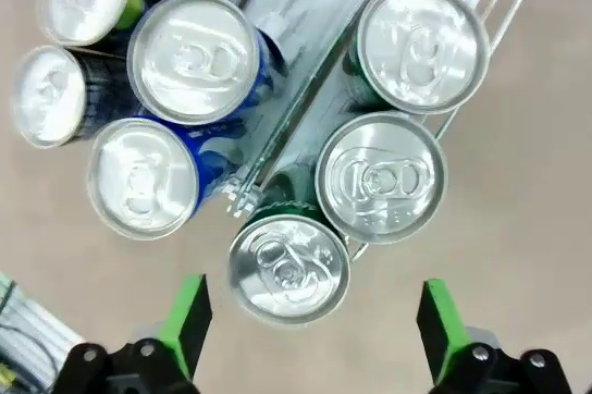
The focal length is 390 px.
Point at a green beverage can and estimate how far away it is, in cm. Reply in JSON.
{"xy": [290, 258], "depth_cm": 15.6}
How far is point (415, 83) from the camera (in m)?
0.144
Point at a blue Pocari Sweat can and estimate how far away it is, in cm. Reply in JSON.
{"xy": [153, 169], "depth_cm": 15.0}
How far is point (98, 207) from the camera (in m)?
0.153
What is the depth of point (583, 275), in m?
0.303
